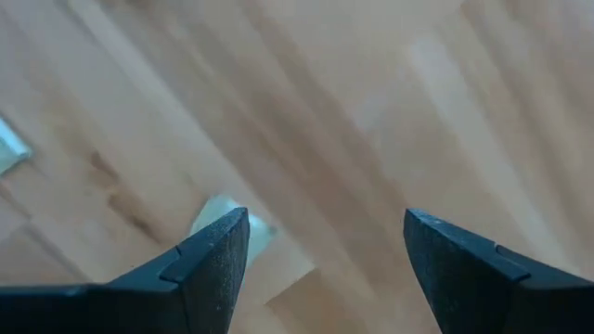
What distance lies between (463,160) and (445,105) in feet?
0.09

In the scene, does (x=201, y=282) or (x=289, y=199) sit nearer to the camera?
(x=201, y=282)

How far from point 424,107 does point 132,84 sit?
0.13 metres

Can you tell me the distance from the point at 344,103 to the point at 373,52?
2.5 centimetres

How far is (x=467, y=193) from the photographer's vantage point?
14.0cm

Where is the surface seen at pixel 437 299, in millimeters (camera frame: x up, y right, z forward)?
(-38, 39, 86)

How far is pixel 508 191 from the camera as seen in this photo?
140 mm

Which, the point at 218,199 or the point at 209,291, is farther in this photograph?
the point at 218,199

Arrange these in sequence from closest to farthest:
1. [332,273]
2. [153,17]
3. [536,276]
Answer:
[536,276], [153,17], [332,273]

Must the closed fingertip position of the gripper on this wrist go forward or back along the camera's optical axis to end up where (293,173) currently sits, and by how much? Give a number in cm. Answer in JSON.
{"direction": "forward", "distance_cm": 2.9}

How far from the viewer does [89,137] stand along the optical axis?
134 millimetres

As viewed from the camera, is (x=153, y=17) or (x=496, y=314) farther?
(x=153, y=17)

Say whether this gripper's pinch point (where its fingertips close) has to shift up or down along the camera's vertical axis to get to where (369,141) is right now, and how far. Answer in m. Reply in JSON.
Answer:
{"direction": "up", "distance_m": 0.030}

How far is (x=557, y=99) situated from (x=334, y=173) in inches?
4.11

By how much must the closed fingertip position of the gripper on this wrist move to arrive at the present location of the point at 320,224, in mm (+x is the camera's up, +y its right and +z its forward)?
(-8, -2, 33)

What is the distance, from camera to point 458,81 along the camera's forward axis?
131mm

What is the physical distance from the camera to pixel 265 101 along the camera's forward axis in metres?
0.13

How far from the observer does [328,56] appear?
129mm

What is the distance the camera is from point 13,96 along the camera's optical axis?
5.15 inches

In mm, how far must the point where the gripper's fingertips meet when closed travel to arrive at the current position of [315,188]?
32

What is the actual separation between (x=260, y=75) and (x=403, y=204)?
8.7 centimetres

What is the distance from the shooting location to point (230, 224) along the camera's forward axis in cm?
9.0

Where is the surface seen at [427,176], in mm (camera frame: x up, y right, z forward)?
(-4, 57, 139)

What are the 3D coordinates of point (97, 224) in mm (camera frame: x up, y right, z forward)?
(-27, -97, 141)

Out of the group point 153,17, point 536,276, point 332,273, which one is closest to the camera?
point 536,276

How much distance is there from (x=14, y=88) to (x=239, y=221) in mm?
123

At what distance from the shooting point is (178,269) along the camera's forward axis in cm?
6.3
